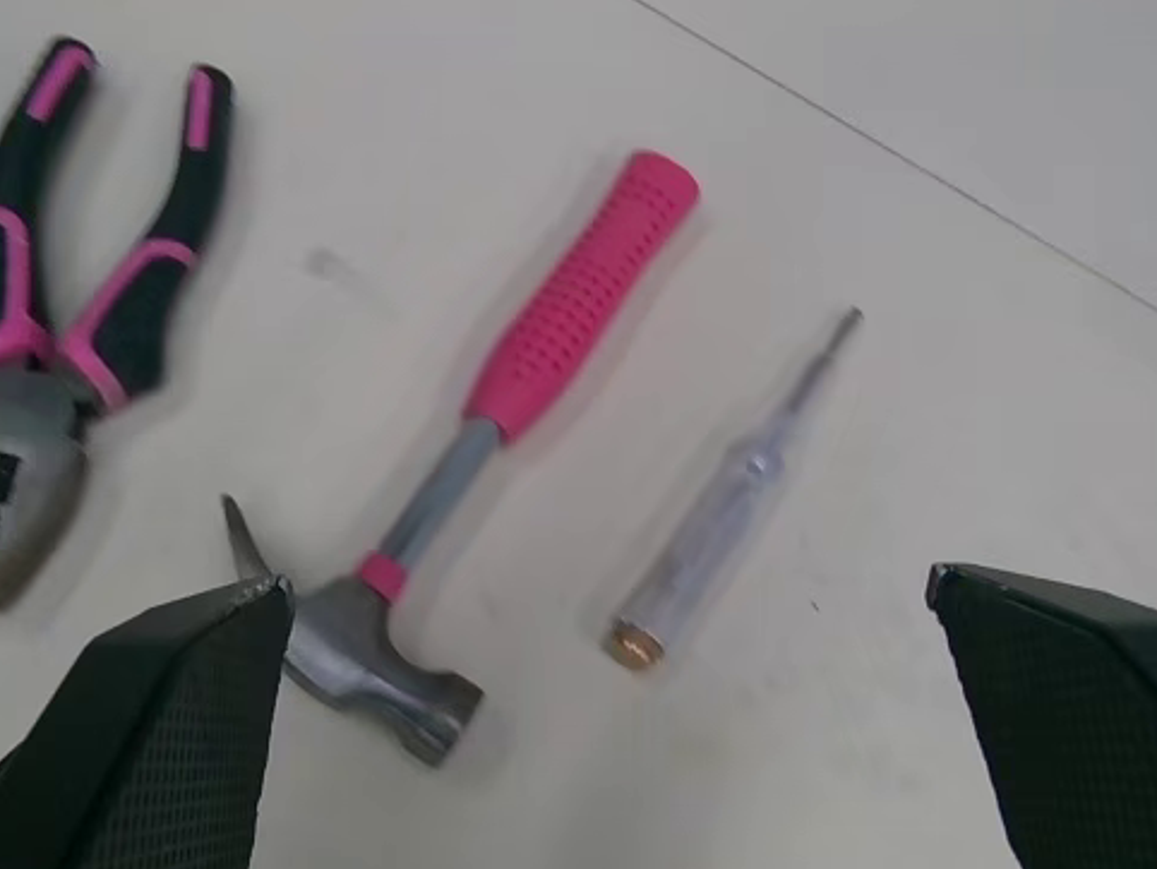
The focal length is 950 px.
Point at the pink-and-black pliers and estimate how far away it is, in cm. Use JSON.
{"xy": [18, 457], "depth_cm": 20.6}
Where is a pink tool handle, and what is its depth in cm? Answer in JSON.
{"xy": [546, 344], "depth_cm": 24.0}
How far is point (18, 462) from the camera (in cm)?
20.6
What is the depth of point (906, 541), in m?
0.25
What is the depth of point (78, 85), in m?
0.25
